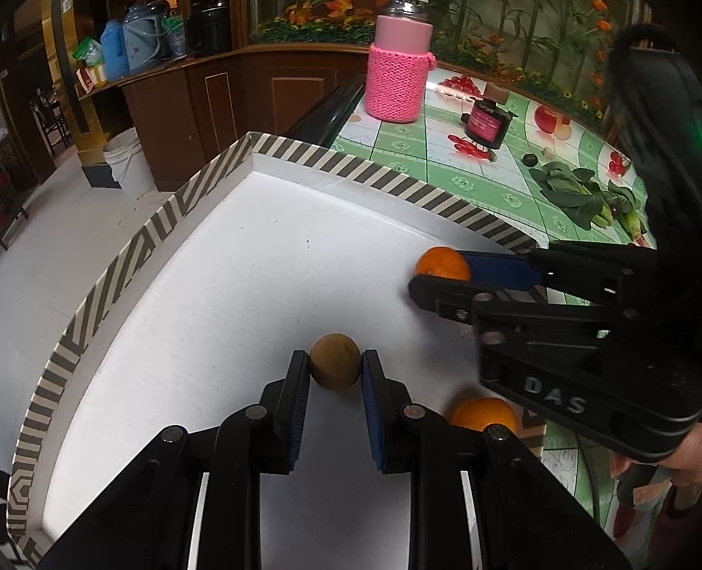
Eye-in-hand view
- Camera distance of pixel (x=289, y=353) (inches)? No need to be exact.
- Approximately 5 inches.
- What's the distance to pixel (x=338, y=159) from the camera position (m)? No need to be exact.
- Approximately 0.18 meters.
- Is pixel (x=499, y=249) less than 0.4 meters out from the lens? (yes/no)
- Yes.
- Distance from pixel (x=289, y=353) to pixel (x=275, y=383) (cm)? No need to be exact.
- Approximately 4 centimeters.
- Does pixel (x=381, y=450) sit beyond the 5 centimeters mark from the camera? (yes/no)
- Yes.
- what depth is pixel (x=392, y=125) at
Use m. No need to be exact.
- Approximately 0.32 meters.
